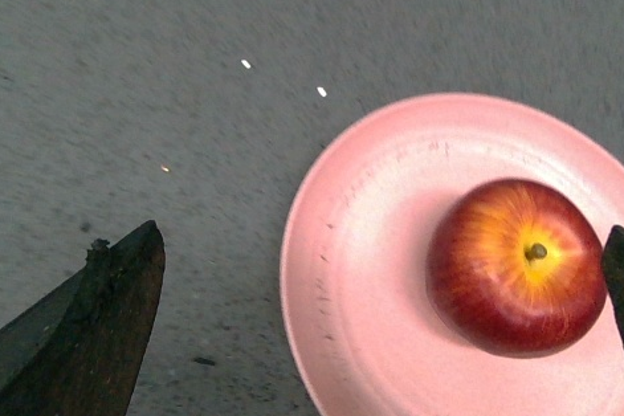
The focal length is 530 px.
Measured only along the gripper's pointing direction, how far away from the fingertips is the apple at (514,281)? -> Estimated 0.083 metres.
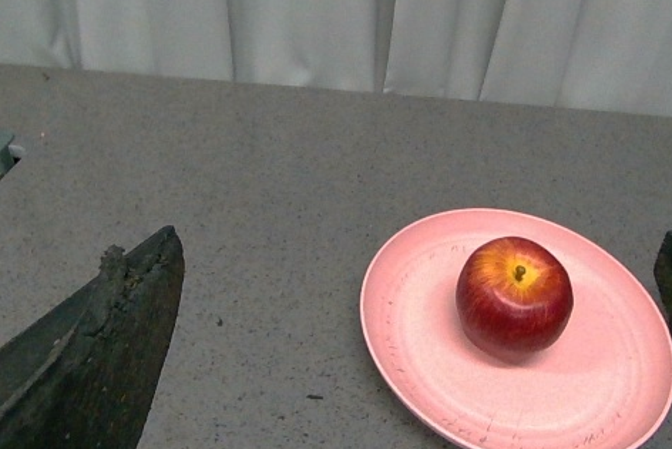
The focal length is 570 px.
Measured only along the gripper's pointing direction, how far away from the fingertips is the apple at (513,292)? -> Estimated 0.198 metres.
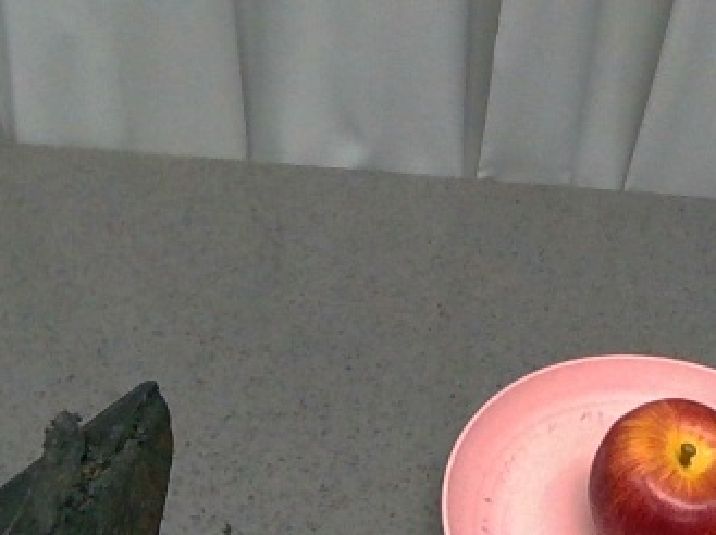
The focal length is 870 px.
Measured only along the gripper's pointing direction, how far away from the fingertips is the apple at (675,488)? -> Estimated 0.196 metres.
